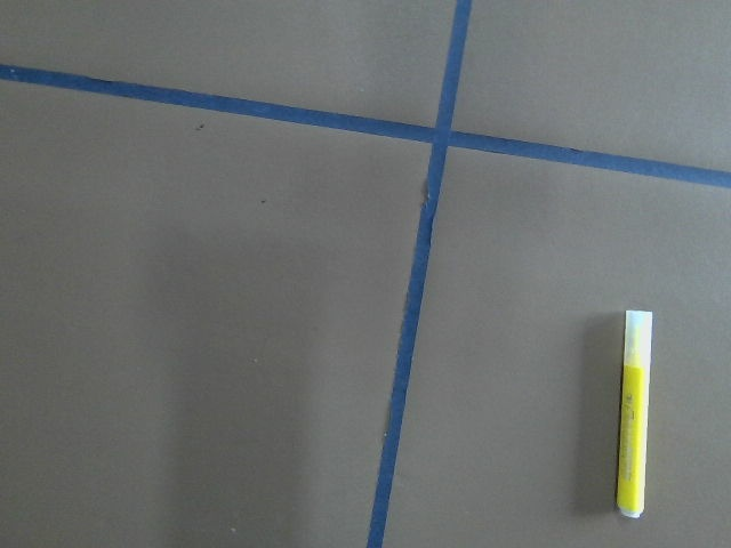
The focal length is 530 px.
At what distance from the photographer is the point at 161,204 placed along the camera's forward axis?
35.2 cm

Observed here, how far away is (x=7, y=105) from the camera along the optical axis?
13.90 inches

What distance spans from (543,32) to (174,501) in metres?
0.397

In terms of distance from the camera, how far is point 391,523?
1.153 ft

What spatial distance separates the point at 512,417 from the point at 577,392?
46mm

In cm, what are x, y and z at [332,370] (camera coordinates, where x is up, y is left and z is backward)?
(-6.5, 2.3, -35.1)

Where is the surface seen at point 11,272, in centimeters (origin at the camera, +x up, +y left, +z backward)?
(0.0, 23.8, -35.3)

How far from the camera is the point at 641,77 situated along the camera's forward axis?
34.8cm

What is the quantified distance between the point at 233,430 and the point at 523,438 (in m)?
0.193

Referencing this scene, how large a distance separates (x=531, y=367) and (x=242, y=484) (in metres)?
0.208

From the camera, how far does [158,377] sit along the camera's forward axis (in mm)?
353

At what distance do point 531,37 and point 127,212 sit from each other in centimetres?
29.3

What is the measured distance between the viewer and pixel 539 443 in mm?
350

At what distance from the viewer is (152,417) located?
0.353 m

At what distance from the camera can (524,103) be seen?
34.9 cm

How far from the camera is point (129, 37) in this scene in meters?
0.352

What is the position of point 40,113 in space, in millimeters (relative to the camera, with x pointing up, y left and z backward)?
(106, 219, -353)

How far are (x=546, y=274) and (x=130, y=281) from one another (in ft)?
0.907
